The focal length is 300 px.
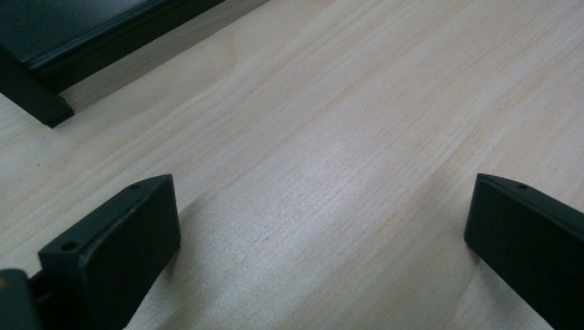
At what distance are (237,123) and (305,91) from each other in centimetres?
3.7

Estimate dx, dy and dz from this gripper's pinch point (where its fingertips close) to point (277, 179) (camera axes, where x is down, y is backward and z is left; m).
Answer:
(-0.002, -0.012, 0.016)

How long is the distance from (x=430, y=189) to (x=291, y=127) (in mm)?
65

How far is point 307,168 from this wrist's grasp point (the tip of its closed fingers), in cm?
1.6

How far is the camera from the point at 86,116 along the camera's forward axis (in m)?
0.141

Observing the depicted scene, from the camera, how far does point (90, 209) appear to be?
0.119 metres

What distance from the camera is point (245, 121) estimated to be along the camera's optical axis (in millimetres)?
139

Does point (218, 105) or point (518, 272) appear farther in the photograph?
point (218, 105)

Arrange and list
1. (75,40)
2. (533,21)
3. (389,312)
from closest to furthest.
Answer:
(389,312), (75,40), (533,21)

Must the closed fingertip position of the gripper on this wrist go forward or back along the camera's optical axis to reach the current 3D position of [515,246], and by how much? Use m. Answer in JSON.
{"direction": "back", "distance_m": 0.039}

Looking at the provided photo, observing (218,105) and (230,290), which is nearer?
(230,290)

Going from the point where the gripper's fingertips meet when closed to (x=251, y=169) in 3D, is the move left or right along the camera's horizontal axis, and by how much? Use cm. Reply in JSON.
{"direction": "left", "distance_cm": 2.7}

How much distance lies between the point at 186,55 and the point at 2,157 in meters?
0.095

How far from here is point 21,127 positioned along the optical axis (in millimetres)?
139

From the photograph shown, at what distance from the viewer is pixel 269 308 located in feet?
0.338

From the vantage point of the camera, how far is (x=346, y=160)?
0.424 ft

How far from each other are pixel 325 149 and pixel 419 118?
47mm

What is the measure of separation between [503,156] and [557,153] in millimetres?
24

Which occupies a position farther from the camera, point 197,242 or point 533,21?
point 533,21

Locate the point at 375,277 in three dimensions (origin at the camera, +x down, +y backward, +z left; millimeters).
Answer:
(40, -107, -30)

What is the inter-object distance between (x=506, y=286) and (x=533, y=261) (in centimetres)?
3.8

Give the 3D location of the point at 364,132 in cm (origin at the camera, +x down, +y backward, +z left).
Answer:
(-1.5, -13.6, -3.3)

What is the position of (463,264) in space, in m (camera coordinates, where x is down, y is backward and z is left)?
(0.036, -0.109, -0.063)

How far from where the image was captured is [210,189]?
12.4 cm

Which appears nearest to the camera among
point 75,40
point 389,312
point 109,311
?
point 109,311

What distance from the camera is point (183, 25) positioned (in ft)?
0.557

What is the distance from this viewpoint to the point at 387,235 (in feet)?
0.374
